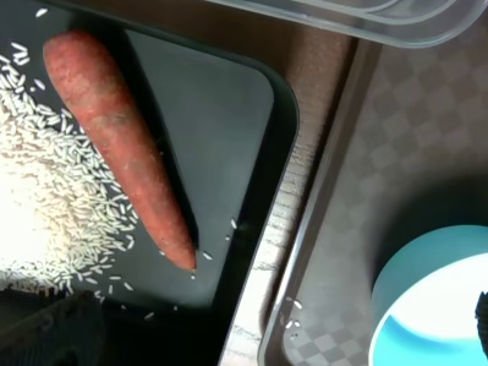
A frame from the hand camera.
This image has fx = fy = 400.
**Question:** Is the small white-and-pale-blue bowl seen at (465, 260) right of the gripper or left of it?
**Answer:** right

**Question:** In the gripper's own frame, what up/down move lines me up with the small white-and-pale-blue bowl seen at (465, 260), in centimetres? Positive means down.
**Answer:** 4.5

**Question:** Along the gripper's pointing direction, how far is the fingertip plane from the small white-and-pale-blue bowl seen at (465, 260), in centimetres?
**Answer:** 7.4

